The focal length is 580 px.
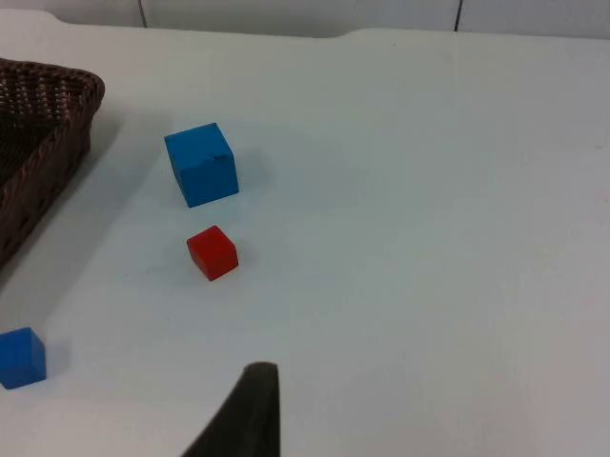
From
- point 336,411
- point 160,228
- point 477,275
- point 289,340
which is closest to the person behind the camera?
point 336,411

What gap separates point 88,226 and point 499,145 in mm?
399

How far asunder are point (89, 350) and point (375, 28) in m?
0.517

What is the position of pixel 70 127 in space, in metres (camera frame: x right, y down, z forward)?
(-0.199, -0.101, 0.499)

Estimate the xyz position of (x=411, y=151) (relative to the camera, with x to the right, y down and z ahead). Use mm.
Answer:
(106, -92, 576)

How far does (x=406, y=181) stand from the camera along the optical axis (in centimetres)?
54.9

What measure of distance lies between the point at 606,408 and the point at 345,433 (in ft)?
0.585

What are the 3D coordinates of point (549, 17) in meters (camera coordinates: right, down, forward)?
(0.290, -0.270, 0.693)

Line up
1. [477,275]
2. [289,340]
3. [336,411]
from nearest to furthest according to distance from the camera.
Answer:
[336,411], [289,340], [477,275]

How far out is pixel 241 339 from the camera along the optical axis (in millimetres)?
441

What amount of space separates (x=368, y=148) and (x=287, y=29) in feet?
0.849

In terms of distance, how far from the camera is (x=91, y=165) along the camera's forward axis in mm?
573

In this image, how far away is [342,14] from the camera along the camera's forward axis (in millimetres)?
722

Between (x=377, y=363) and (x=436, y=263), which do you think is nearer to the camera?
(x=377, y=363)

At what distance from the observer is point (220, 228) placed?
51.5cm

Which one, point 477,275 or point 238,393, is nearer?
point 238,393

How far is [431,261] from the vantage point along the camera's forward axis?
48.5 centimetres

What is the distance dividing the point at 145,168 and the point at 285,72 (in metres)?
0.208

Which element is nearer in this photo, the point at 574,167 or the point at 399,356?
the point at 399,356

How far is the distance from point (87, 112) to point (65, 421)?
0.266m

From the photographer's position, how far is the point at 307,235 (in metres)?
0.507

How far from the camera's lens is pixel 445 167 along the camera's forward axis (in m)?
0.561

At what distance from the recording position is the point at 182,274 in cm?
48.3
